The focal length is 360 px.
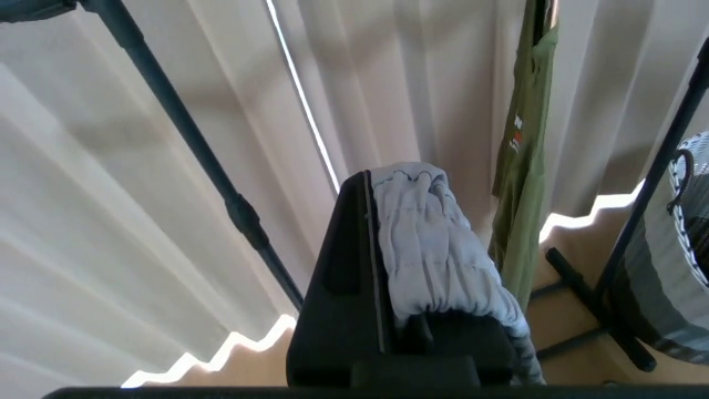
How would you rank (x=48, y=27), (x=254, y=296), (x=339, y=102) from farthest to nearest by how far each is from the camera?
(x=254, y=296) → (x=339, y=102) → (x=48, y=27)

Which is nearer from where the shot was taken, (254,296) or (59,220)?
(59,220)

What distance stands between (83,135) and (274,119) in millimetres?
304

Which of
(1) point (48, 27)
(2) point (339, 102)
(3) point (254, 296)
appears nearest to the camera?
(1) point (48, 27)

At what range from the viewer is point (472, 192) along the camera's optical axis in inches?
37.45

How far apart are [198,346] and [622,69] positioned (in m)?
1.32

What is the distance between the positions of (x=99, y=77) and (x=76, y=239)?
0.37m

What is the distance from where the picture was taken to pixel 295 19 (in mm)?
546

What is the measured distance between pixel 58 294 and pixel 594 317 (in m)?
1.38

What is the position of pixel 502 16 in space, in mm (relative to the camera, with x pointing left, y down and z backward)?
(-265, -324, -638)

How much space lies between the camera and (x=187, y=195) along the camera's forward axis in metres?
0.70

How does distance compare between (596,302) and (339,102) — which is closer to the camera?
(339,102)

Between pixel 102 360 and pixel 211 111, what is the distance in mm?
849

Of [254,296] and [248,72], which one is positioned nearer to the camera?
[248,72]

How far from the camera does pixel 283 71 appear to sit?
594 mm

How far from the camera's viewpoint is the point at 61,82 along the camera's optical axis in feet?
1.69

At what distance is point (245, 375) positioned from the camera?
3.773 ft

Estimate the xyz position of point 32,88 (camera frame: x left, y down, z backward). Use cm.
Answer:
(45.9, -15.9, -51.4)

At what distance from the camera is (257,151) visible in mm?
682

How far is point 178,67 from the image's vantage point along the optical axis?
0.55 meters

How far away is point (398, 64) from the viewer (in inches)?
25.53

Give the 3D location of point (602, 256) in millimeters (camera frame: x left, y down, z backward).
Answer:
(-786, 182, -1132)

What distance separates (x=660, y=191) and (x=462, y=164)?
1.351 ft
